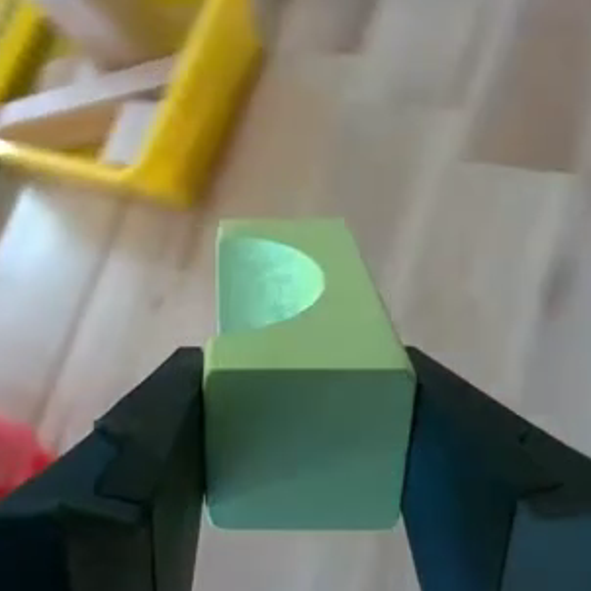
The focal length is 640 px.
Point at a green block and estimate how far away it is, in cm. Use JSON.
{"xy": [310, 384], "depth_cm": 8.5}
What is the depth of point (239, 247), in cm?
13.3
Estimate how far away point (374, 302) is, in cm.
10.4
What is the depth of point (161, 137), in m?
0.24
